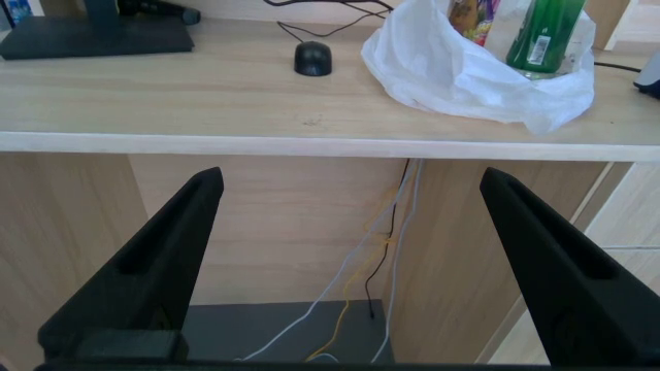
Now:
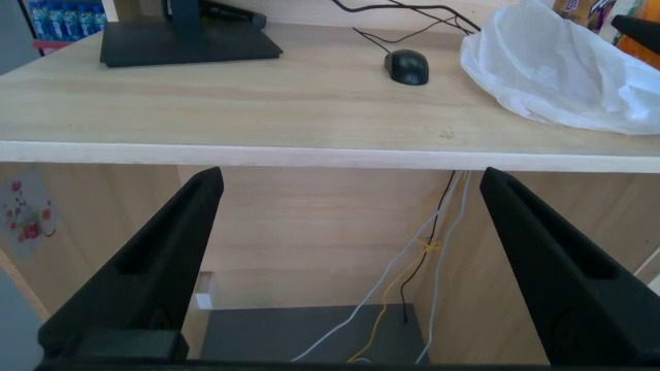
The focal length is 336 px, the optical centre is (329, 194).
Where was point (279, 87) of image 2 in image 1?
[174, 78]
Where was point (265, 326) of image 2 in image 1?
[230, 320]
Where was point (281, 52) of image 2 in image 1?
[192, 45]
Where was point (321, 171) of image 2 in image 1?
[273, 166]
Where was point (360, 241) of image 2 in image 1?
[320, 237]
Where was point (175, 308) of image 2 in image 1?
on the gripper
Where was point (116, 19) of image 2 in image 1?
[41, 13]
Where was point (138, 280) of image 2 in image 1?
on the gripper
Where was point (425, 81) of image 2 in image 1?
[327, 73]
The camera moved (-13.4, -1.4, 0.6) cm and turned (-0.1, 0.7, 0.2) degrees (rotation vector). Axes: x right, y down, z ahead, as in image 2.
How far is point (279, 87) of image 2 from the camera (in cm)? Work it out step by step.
Same point in image 1: (174, 78)
Lens distortion: small
With the camera's turn undone = (174, 78) rotated by (0.1, -0.7, -0.2) degrees = (168, 77)
Disparity in x = 168 − 279 = -111 px
Pixels from centre = 168 − 329 = -161 px
Depth = (focal length × move right − pixels from centre × move ahead) / disparity = (336 × (-13.4) − (-161) × 0.6) / (-111) = (-4502.4 − (-96.6)) / (-111) = -4405.8 / (-111) = 39.7 cm
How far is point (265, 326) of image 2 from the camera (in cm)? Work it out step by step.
Same point in image 1: (230, 320)
Lens distortion: small
With the camera's turn undone = (230, 320) rotated by (0.1, -0.7, -0.2) degrees = (226, 320)
Disparity in x = 226 − 265 = -39 px
Pixels from centre = 226 − 329 = -103 px
Depth = (focal length × move right − pixels from centre × move ahead) / disparity = (336 × (-13.4) − (-103) × 0.6) / (-39) = (-4502.4 − (-61.8)) / (-39) = -4440.6 / (-39) = 113.9 cm
